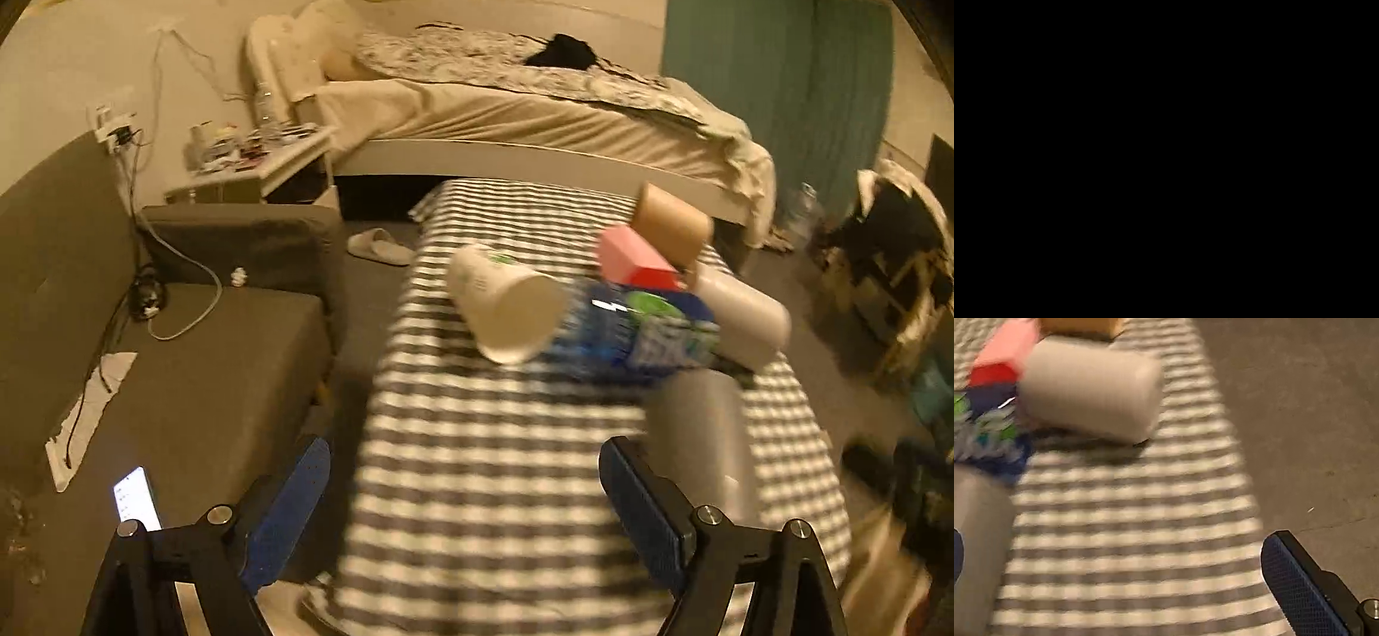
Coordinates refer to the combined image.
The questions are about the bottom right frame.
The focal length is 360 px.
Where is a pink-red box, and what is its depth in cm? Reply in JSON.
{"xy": [1004, 350], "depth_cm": 30.1}
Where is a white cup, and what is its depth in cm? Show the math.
Location: (1090, 390)
Endpoints: (1021, 377), (1161, 403)
Apparent size = sqrt((1161 - 1021)^2 + (403 - 377)^2) = 142 px
Actual size: about 10.8 cm
Depth = focal length * actual size / apparent size = 360 * 10.8 / 142 = 27.4 cm
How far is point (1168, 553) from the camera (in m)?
0.221
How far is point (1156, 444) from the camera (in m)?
0.287
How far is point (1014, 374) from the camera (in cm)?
28.6
